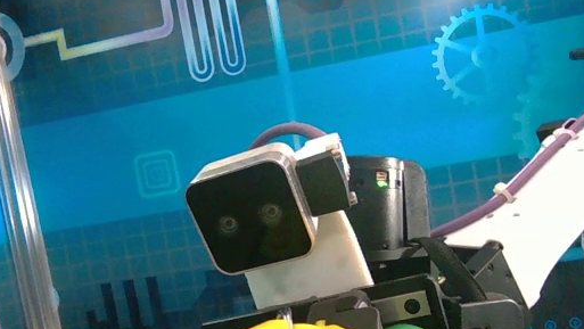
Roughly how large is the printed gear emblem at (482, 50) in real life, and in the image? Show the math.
Physical size ≈ 14.6 cm
Edges: (438, 70), (529, 31)
Size in pixels = √((529 - 438)² + (70 - 31)²) = 99 px
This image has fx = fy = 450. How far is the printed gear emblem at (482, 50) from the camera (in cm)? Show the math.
Distance from the camera = focal length × physical size / size in pixels = 450 × 14.6 / 99 = 66.4 cm
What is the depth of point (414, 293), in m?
0.17
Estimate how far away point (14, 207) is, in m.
0.75
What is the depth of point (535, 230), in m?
0.30
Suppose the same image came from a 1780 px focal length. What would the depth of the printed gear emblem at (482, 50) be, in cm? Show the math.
Distance from the camera = focal length × physical size / size in pixels = 1780 × 14.6 / 99 = 262.5 cm
